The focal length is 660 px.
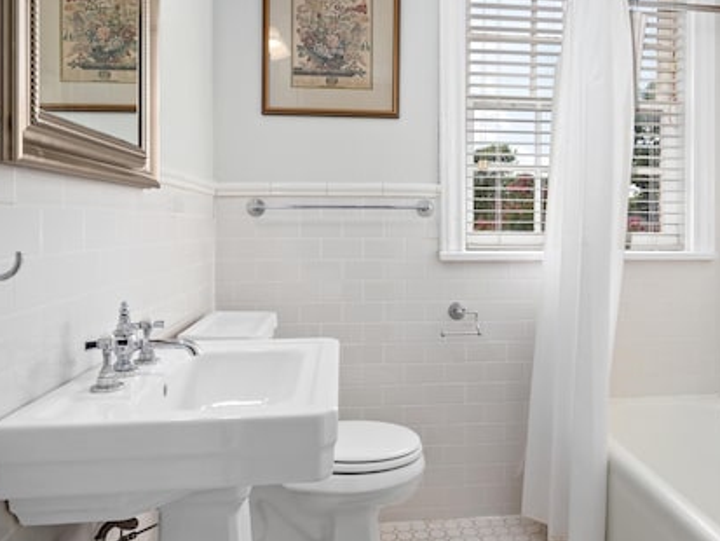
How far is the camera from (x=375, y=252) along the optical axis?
253 cm

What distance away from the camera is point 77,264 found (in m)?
1.30

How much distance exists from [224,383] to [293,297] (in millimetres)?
1053

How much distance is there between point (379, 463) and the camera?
1922 millimetres

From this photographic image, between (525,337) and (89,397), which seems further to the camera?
(525,337)

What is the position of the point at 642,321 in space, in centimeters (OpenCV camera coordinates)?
(114, 21, 259)

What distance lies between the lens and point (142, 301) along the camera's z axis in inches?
66.4

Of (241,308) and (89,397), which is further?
(241,308)

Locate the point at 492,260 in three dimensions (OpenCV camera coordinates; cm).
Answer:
(52, -4, 252)

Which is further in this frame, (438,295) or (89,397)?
(438,295)

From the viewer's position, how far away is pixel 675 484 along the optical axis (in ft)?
7.72

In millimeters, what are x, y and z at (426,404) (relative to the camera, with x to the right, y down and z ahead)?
(260, 516, 2564)

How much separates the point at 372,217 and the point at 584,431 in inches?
42.7

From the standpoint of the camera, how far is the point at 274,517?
6.93 ft

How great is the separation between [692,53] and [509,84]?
2.53 ft

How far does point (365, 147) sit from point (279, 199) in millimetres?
379

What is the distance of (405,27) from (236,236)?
102 centimetres

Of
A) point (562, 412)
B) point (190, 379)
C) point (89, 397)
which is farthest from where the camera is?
point (562, 412)

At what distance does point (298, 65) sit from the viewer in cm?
249

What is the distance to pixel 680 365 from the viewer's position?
2.59 m

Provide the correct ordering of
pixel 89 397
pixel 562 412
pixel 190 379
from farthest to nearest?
pixel 562 412 > pixel 190 379 > pixel 89 397

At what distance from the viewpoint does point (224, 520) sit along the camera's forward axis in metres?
1.15

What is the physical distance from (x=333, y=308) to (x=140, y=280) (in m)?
0.98
